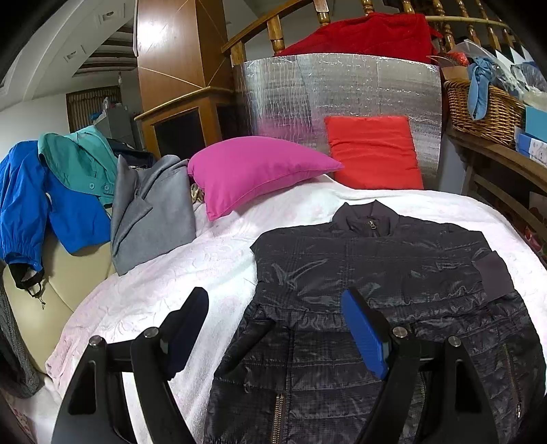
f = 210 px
So how far away from us is the dark jacket seen at (x=376, y=290) in this picture?
26.0 cm from the camera.
Camera distance of the white bedspread seen at (x=154, y=290)?
39.0 cm from the camera.
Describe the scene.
A black quilted jacket is spread out on a bed with a white cover, with a pink pillow and a red pillow behind it. Clothes hang on the left, and a wicker basket full of items sits on a wooden shelf on the right. Black gripper fingers reach in from the bottom.
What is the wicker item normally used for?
It is normally used for holding or storing things.
I'd like to know how much farther pixel (x=296, y=83) is than pixel (x=390, y=286) from where the camera is.
Around 52.4 cm, I think.
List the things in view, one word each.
Jacket, pillows, bed, bedspread, clothes, basket, shelf, cabinet, railing, gripper
